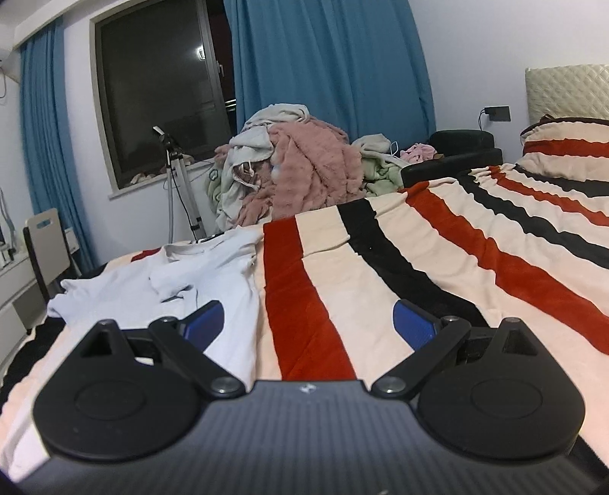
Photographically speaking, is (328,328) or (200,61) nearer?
(328,328)

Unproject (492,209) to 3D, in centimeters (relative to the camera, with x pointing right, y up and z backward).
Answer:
(46.7, 6.7, -61.1)

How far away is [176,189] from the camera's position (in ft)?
4.828

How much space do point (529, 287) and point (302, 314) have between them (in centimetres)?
35.7

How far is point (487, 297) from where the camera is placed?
34.0 centimetres

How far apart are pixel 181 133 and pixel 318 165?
3.564 feet

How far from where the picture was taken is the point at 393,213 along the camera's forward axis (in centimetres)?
69.6

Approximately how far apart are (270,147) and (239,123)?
0.485m

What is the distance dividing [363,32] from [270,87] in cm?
79.7

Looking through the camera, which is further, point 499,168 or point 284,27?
point 284,27

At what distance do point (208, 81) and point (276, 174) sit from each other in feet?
3.300

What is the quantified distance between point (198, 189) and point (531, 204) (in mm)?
1682

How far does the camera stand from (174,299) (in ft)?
1.603

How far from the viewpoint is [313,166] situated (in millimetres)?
1262

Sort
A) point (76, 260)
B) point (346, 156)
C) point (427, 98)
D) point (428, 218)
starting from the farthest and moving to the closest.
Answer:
point (427, 98) > point (76, 260) > point (346, 156) > point (428, 218)

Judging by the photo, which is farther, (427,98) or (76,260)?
(427,98)

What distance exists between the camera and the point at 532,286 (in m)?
0.328

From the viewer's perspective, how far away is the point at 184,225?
1636 millimetres

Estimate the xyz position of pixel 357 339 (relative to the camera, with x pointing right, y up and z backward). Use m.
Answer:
(0.061, -0.131, -0.338)

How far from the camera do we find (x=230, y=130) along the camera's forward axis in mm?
1785

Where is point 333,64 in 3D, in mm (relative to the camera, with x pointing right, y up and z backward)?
(160, 1140, -1638)

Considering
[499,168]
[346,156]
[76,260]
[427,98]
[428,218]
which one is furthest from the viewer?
[427,98]

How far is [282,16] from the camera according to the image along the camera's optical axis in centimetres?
145.0
